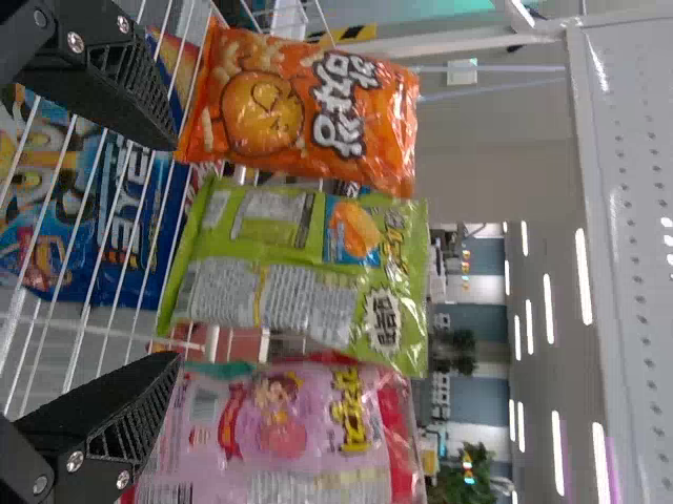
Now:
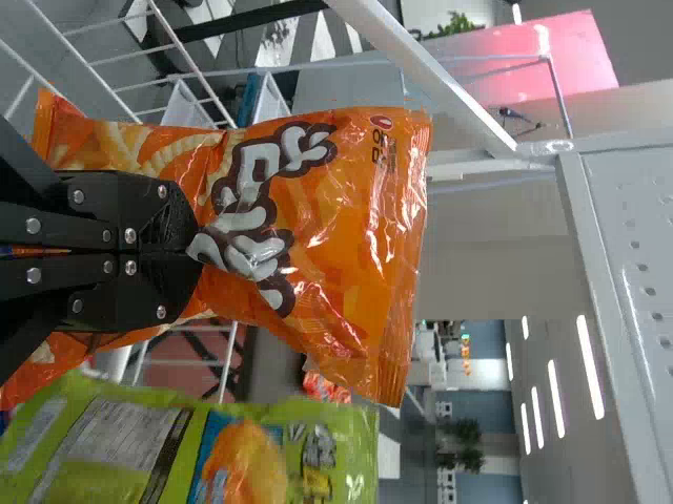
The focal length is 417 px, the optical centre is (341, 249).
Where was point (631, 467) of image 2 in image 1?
[586, 215]
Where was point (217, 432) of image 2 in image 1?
[333, 205]
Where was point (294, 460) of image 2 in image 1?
[381, 223]
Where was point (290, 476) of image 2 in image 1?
[380, 230]
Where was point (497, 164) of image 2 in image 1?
[516, 39]
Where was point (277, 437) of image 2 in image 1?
[368, 211]
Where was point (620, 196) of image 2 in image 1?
[605, 59]
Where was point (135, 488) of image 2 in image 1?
[291, 231]
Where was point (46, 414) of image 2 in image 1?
[220, 198]
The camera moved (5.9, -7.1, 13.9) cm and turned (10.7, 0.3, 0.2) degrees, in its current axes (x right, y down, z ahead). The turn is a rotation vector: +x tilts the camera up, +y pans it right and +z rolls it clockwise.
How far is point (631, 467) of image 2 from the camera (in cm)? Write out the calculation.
Match in image 1: (586, 215)
Lens distortion: small
Without the rotation = (586, 215) rotated by (-10.7, -0.3, -0.2) degrees = (584, 292)
Parallax in y = 292 − 467 = -175 px
Pixels from centre = 292 − 249 = 43 px
Depth = (focal length × move down − pixels from centre × move ahead) / parallax = (417 × (-7.1) − 43 × 13.9) / (-175) = (-2960.7 − 597.7) / (-175) = -3558.4 / (-175) = 20.3 cm
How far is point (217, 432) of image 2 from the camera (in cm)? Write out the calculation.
Match in image 1: (333, 205)
Lens distortion: small
Without the rotation = (333, 205) rotated by (-10.7, -0.3, -0.2) degrees = (331, 283)
Parallax in y = 283 − 432 = -149 px
Pixels from centre = 283 − 249 = 34 px
Depth = (focal length × move down − pixels from centre × move ahead) / parallax = (417 × (-7.1) − 34 × 13.9) / (-149) = (-2960.7 − 472.6) / (-149) = -3433.3 / (-149) = 23.0 cm
